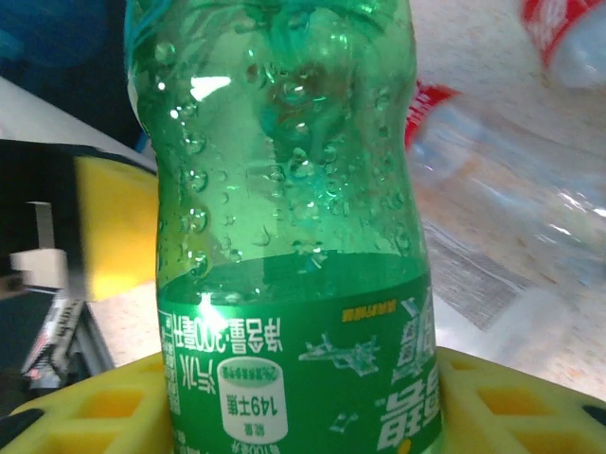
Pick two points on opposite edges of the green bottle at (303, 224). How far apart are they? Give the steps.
Actual span ≈ 4.9 cm
Endpoints: (157, 235), (418, 217)
Span in the image = √((418 - 157)² + (235 - 217)²) = 262 px
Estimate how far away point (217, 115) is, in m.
0.060
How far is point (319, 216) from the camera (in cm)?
6.0
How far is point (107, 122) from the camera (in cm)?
68.6
